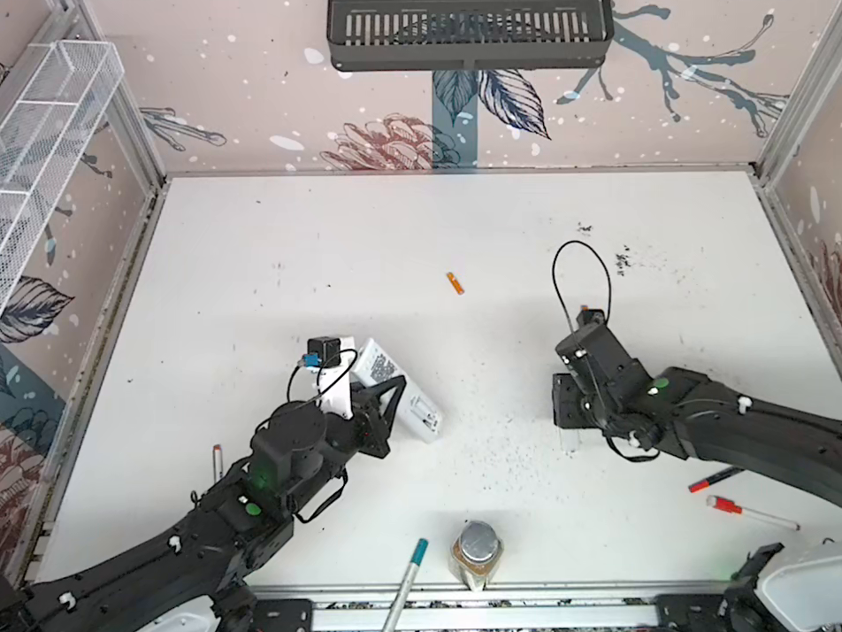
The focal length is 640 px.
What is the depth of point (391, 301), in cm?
106.3
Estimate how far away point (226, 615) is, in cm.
63.9
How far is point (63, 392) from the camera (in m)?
1.003
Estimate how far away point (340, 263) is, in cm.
111.1
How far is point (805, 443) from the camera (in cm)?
51.1
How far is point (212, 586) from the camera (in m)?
0.591
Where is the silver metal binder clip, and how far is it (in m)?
(478, 547), 0.707 m
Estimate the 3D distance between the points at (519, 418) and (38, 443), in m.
0.698
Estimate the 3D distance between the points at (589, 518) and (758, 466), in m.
0.339
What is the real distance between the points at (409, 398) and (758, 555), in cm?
42.2
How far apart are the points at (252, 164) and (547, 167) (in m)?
0.594
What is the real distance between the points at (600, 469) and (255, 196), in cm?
76.4
